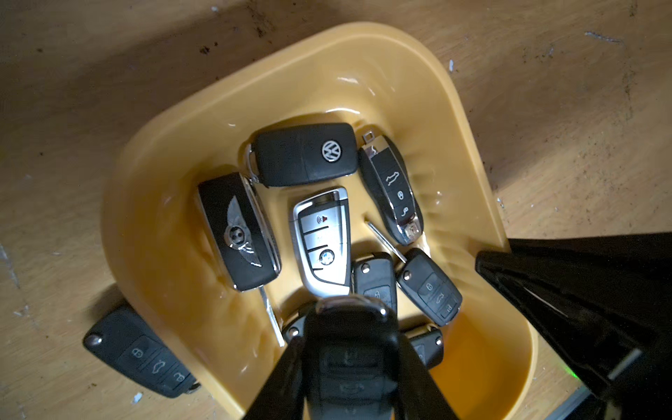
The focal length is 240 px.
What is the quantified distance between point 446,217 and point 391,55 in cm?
10.5

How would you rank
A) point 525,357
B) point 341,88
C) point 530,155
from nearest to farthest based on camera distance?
1. point 341,88
2. point 525,357
3. point 530,155

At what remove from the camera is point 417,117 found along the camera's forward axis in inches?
5.58

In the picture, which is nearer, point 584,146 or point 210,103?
point 210,103

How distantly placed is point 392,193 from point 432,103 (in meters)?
0.057

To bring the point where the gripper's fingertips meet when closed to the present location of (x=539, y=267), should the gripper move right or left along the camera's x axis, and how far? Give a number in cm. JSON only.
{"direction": "right", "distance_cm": 10.4}

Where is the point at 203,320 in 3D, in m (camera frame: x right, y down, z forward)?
(-0.068, 0.049, 0.113)

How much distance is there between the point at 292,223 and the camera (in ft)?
0.499

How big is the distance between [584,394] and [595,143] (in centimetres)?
30.7

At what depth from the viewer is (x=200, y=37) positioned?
0.445 ft

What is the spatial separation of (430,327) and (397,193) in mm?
118

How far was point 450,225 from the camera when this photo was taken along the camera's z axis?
0.555 feet

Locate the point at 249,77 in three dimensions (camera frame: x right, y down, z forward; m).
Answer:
(-0.038, -0.051, 0.095)

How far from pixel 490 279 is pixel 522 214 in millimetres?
113

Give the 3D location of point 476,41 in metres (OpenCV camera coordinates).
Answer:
(0.108, -0.131, 0.192)

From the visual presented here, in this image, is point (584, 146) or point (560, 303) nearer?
point (560, 303)

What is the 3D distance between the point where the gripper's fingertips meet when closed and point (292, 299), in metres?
0.083

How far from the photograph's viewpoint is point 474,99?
0.651 feet

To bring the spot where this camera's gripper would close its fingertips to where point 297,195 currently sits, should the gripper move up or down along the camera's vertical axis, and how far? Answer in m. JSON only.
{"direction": "up", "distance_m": 0.061}

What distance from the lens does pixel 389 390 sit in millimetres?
69

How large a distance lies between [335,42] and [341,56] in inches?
0.51

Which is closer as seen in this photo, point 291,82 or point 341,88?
point 291,82

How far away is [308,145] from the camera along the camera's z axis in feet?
0.471

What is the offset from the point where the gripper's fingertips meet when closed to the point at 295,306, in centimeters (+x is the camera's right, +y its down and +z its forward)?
(-3.6, 1.3, 7.5)

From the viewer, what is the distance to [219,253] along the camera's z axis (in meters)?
0.136

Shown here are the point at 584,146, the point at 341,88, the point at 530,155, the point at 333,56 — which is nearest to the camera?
the point at 333,56

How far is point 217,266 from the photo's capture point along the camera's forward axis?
0.465ft
